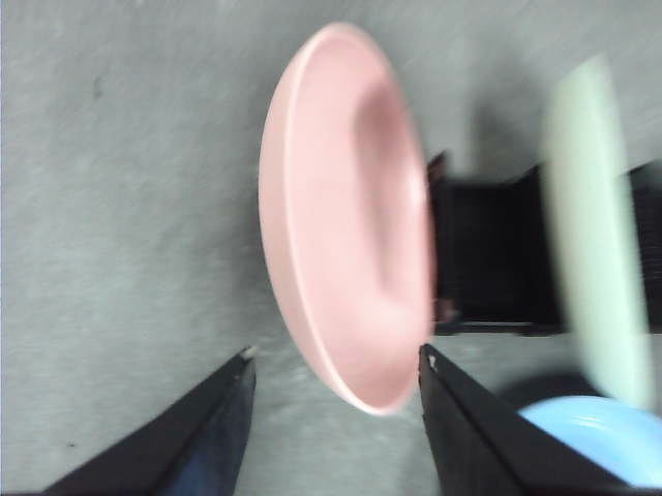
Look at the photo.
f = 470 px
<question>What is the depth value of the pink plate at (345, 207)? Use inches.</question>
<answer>About 11.6 inches from the camera.</answer>
